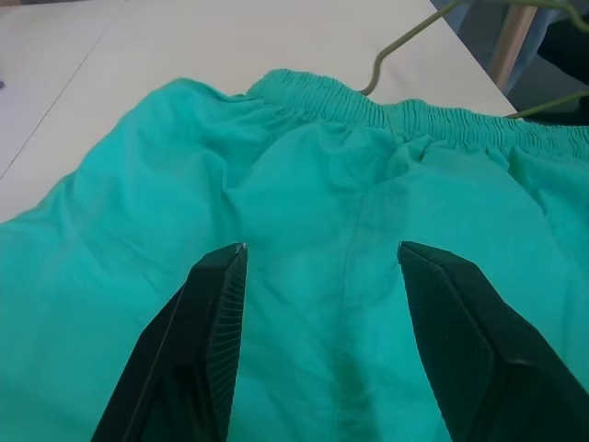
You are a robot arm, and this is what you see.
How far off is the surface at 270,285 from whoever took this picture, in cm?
About 15.2 centimetres.

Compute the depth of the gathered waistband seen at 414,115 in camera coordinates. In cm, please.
About 21.4 centimetres from the camera.

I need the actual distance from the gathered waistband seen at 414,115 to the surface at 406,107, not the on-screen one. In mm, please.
I'd say 8 millimetres.

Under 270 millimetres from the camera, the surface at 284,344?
yes

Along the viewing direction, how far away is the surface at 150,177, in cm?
Its depth is about 18.5 centimetres.

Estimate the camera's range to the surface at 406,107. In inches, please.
Approximately 8.6 inches.

